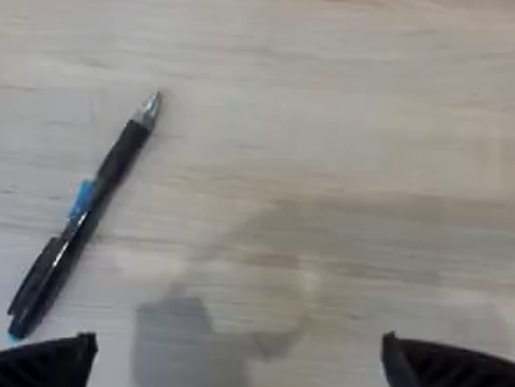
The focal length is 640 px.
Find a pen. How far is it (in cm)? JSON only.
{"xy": [81, 217], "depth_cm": 32.9}
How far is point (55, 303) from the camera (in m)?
0.34
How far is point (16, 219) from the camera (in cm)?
33.7
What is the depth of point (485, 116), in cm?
32.6
